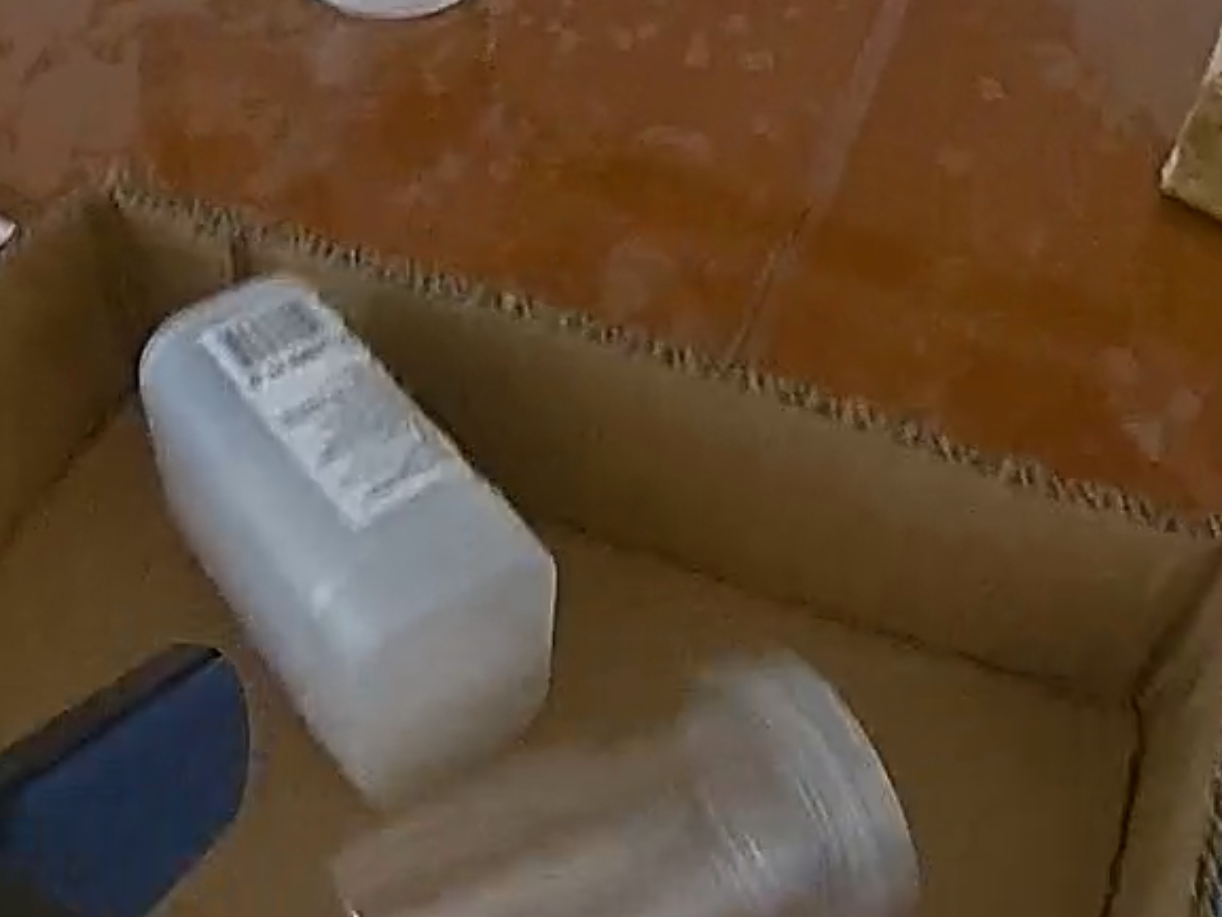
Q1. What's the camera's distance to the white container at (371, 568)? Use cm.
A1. roughly 25.7 cm

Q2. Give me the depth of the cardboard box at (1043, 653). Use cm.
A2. roughly 31.4 cm

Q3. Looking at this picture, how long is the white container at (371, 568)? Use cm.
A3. roughly 9.9 cm

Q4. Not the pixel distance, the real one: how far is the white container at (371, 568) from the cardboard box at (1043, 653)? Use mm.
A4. roughly 138 mm

